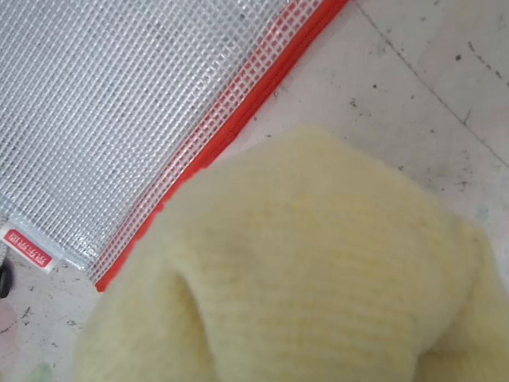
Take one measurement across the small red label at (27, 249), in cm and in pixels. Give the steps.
Real size ≈ 2.7 cm
Edge pixels: (6, 233), (48, 265)
Size in pixels = sqrt((48 - 6)^2 + (265 - 233)^2) = 53 px
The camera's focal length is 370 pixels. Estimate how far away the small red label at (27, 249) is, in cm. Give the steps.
Distance = focal length * real size / size in pixels = 370 * 2.7 / 53 = 18.8 cm
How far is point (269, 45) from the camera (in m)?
0.145
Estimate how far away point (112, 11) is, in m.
0.152
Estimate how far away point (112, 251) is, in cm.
18.7
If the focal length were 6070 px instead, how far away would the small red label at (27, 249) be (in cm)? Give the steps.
Distance = focal length * real size / size in pixels = 6070 * 2.7 / 53 = 309.2 cm
